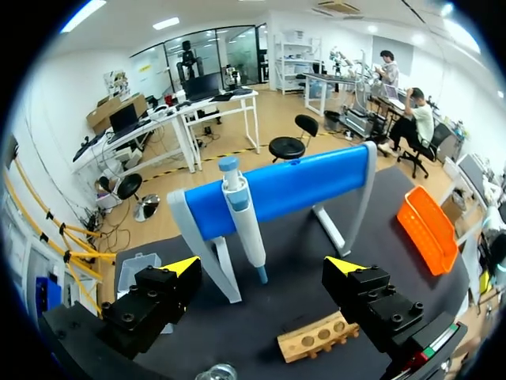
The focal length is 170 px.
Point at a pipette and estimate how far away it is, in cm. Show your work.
Pixel: (244, 218)
Edges: (234, 223), (256, 217)
Apparent size = √((256 − 234)² + (223 − 217)²) = 23 px
Physical size ≈ 2.3 cm
Depth = focal length × physical size / apparent size = 170 × 2.3 / 23 = 17.0 cm
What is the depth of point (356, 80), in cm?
180.3
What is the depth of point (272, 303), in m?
0.315
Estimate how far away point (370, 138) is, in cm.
203.9
